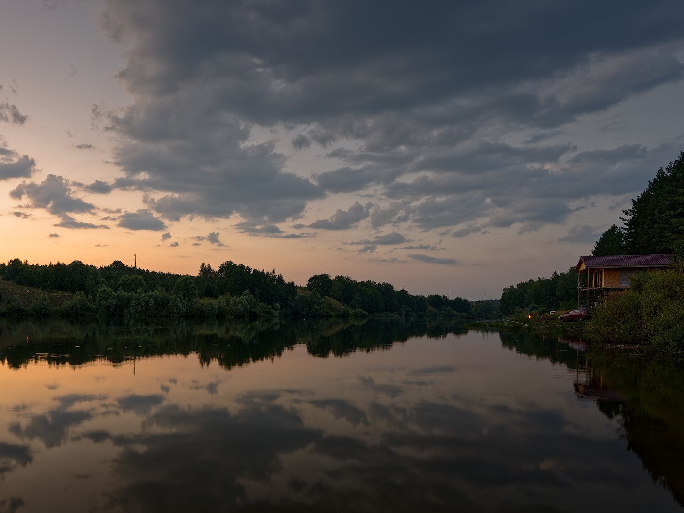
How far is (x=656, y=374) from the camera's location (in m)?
24.5

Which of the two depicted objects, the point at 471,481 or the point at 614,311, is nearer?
the point at 471,481

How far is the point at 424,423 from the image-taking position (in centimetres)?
1529

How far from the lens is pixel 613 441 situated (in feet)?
44.0

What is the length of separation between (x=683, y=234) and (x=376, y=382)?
160 ft

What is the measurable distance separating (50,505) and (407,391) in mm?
14126

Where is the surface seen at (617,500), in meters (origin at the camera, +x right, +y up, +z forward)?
(5.32, -4.70, 9.56)

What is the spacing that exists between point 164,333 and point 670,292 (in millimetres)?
50351

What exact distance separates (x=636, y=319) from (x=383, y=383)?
2544 cm

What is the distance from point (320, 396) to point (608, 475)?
11240 millimetres

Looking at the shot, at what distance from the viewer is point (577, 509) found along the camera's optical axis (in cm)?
921

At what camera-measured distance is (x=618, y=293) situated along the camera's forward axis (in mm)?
58338

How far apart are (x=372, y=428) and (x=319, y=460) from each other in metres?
3.28

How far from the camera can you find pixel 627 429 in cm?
1451

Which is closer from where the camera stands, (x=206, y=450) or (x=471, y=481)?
(x=471, y=481)

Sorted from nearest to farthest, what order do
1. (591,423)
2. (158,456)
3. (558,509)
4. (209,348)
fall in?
(558,509) < (158,456) < (591,423) < (209,348)

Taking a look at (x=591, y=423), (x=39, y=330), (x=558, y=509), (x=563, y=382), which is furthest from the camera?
(x=39, y=330)

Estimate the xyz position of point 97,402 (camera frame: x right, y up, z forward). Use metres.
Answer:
(-8.85, -5.27, 18.05)

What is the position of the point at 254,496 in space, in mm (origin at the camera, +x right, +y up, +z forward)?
(-1691, -4634, 9706)

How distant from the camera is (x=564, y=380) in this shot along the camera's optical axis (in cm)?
2361

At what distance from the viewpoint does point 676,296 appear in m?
34.4

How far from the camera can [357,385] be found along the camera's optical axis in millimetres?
22219

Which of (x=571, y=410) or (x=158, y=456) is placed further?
(x=571, y=410)
